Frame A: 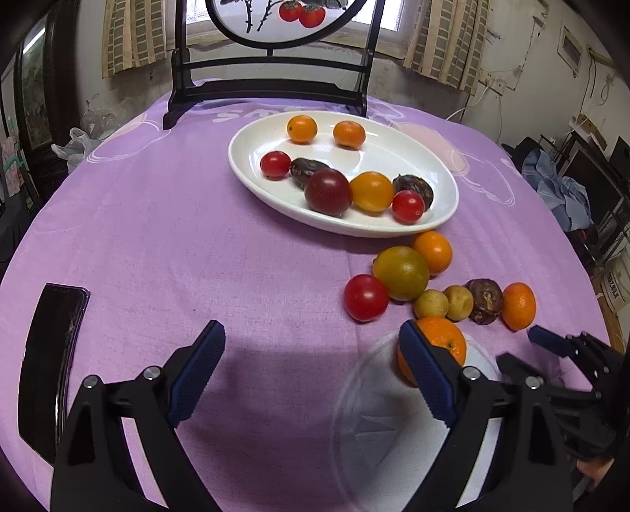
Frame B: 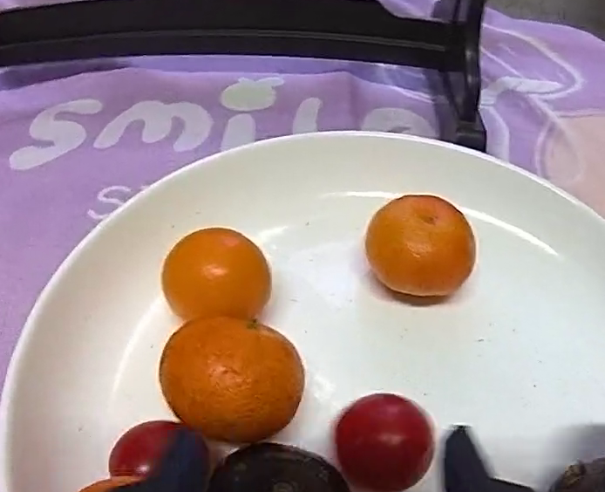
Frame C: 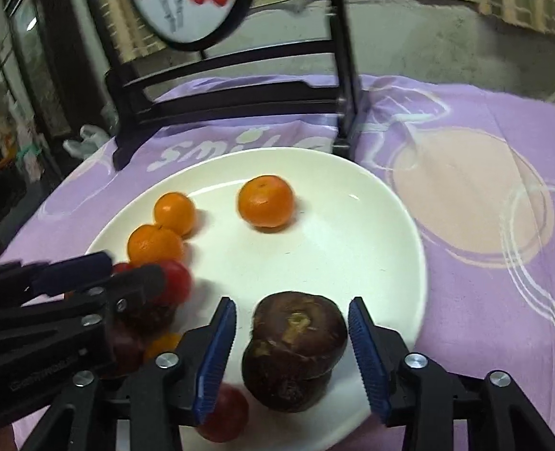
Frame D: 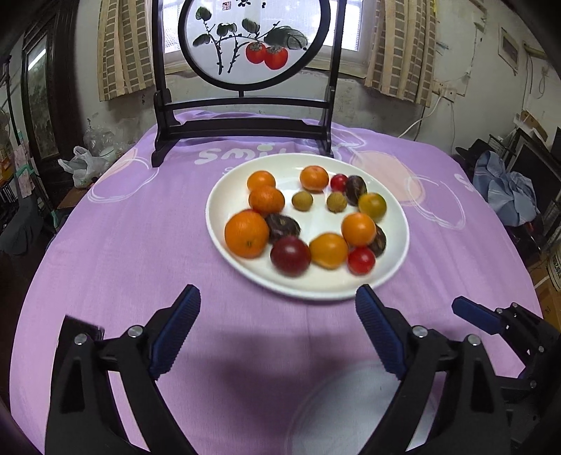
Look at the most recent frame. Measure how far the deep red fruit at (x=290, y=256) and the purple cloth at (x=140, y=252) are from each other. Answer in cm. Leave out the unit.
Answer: 18.3
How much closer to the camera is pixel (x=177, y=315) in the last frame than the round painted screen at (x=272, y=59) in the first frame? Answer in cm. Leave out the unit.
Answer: 22.1
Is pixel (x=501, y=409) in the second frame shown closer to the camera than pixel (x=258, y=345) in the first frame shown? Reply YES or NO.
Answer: NO
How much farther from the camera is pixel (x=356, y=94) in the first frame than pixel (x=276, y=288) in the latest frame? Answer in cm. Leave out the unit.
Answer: 18.7
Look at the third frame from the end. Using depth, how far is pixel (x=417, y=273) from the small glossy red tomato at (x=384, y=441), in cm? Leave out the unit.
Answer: 7.8
